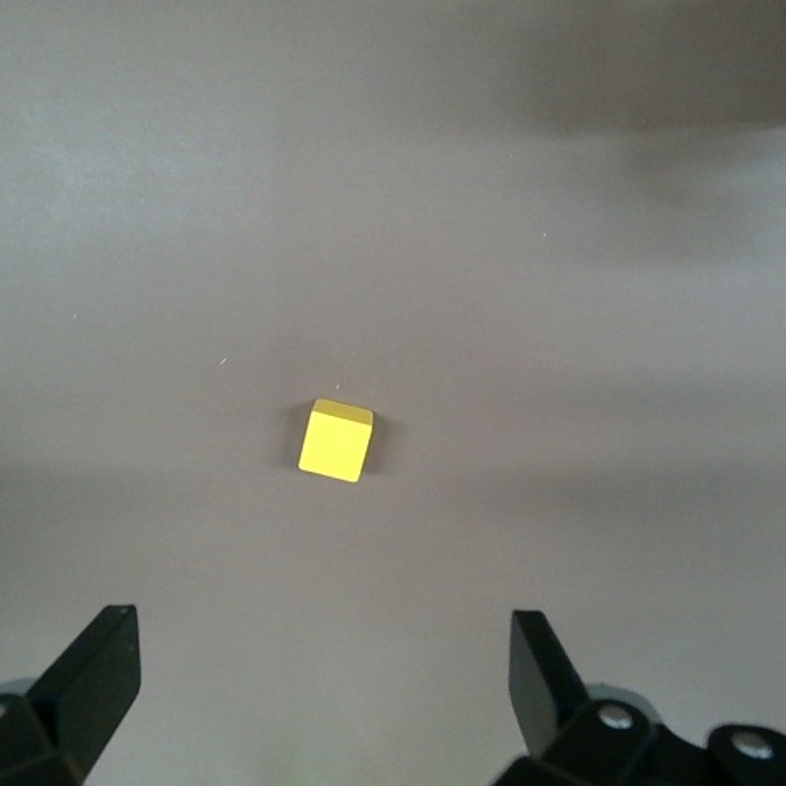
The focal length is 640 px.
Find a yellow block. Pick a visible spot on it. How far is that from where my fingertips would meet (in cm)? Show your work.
Where the fingertips would meet: at (330, 626), depth ≈ 16.4 cm
Yellow block: at (341, 426), depth ≈ 50.3 cm
Ahead = object depth - fingertip depth = 50.3 - 16.4 = 33.9 cm
Right of the fingertips ≈ -1.4 cm
Down from the fingertips ≈ -3.5 cm
Distance = √(ahead² + right² + down²) = √(33.9² + (-1.4)² + (-3.5)²) = 34.1 cm
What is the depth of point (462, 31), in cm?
48.1
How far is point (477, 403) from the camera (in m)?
0.543
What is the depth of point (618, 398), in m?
0.540
